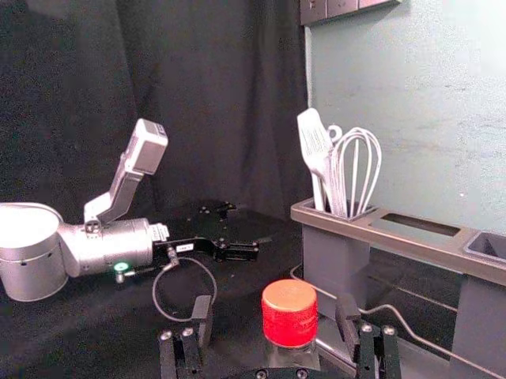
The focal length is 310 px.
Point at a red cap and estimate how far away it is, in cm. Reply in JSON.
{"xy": [290, 313], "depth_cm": 15.4}
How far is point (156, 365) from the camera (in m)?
0.346
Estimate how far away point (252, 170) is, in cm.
94.5
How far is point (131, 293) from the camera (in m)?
0.472
